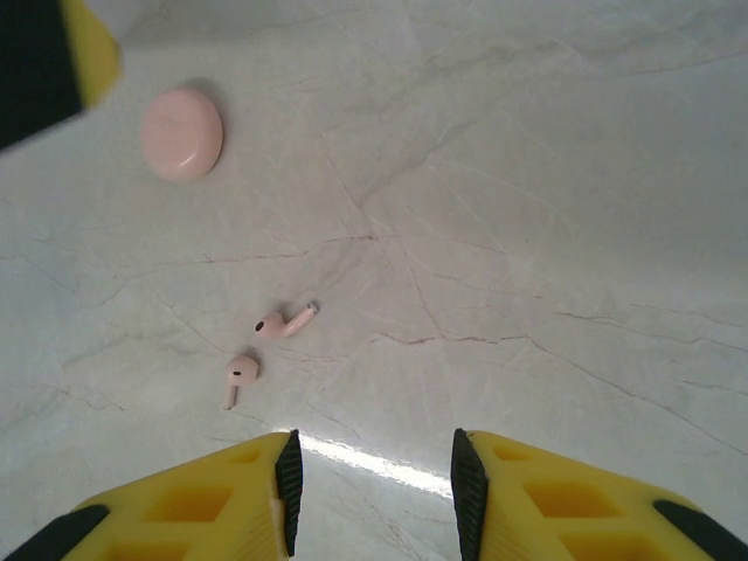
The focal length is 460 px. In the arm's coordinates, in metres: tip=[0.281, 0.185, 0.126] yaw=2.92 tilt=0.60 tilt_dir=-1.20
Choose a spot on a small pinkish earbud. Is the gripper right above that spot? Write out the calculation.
Small pinkish earbud: pixel (242, 368)
Going straight down, the gripper lands at: (469, 367)
Error right in the picture ~ -0.115 m
Error up in the picture ~ -0.005 m
Picture right, in the arm's axes = (cos(yaw), sin(yaw)) = (cos(2.92), sin(2.92)) = (-0.976, 0.220)
Picture up, in the arm's axes = (-sin(yaw), cos(yaw)) = (-0.220, -0.976)
Move = error right * picture right + error up * picture up = -0.115 * (-0.976, 0.220) + (-0.005) * (-0.220, -0.976) = (0.113, -0.020) m
Goal = tip + move = (0.281, 0.185) + (0.113, -0.020) = (0.394, 0.165) m
Length of the move = sqrt(0.113**2 + (-0.020)**2) = 0.115 m
Lined up (within 0.02 m)? 0.115 >= 0.02, so no
